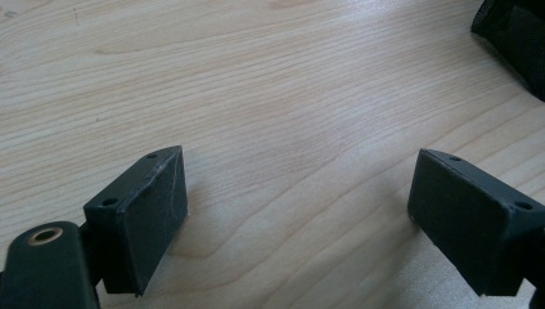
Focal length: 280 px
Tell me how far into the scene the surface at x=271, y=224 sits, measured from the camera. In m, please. 0.097
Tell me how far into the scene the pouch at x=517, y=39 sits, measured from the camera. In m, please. 0.121
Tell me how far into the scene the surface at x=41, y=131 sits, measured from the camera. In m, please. 0.114
